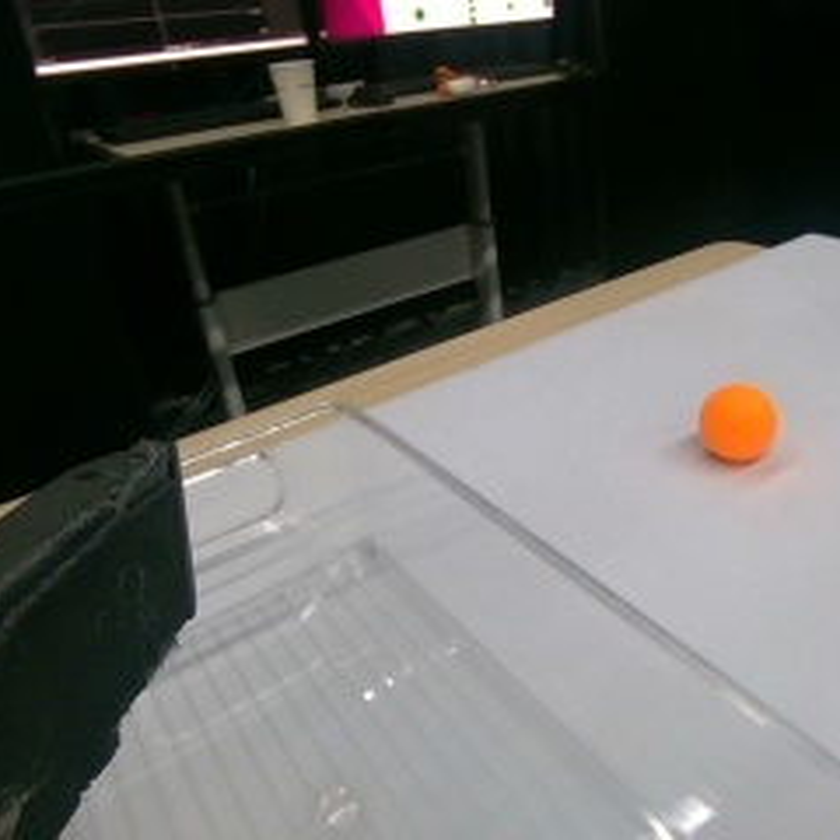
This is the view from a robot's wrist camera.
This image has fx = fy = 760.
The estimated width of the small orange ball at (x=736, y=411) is 1.5 inches.
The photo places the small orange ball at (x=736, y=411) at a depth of 15.3 inches.
